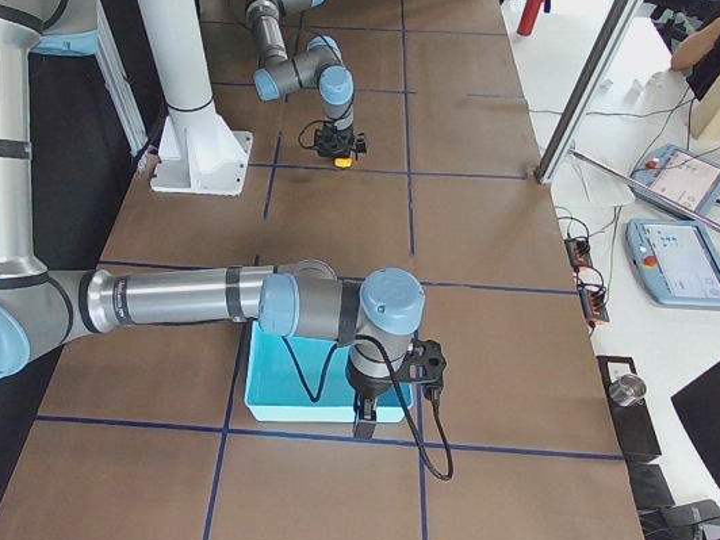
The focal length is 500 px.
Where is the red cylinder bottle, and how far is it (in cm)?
(532, 7), 202.6 cm
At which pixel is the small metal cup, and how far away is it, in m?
(627, 389), 1.086 m
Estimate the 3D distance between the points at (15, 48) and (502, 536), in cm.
104.4
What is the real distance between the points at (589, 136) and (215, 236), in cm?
133.0
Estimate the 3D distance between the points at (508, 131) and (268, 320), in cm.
130.1
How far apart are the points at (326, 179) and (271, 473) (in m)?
0.838
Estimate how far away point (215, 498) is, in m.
0.949
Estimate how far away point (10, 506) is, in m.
0.942
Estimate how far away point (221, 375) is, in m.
1.093
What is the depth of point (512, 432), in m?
1.022
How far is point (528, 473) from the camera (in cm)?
97.6
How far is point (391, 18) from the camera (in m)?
1.972
